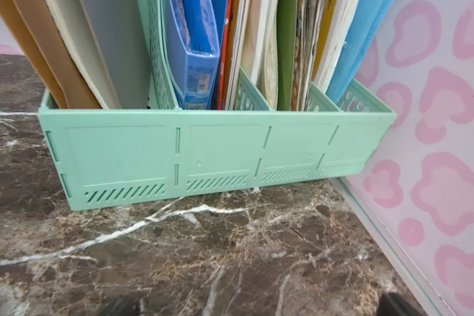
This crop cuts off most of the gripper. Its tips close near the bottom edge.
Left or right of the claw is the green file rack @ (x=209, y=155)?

left

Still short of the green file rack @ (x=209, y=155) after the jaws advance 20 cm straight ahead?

no

